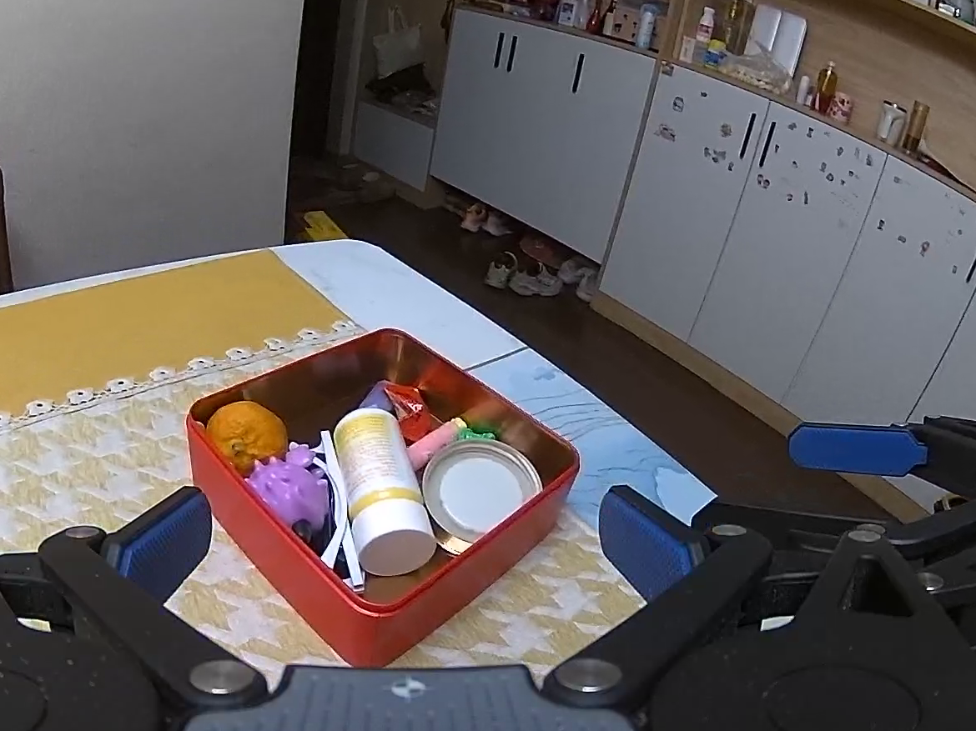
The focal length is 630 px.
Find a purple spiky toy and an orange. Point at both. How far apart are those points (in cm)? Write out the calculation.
Purple spiky toy: at (292, 487), depth ≈ 33.5 cm
Orange: at (244, 433), depth ≈ 36.4 cm
Difference in the image plane ≈ 4.3 cm
Depth difference = 36.4 - 33.5 = 2.9 cm
Straight-line distance = sqrt(difference in the image plane^2 + depth difference^2) = sqrt(4.3^2 + 2.9^2) = 5.2 cm
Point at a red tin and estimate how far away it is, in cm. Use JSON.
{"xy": [455, 588], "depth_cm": 31.8}
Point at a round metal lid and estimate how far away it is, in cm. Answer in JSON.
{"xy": [480, 484], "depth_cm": 38.6}
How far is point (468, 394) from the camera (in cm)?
44.4
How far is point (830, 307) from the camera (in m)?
1.59
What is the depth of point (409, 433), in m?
0.44
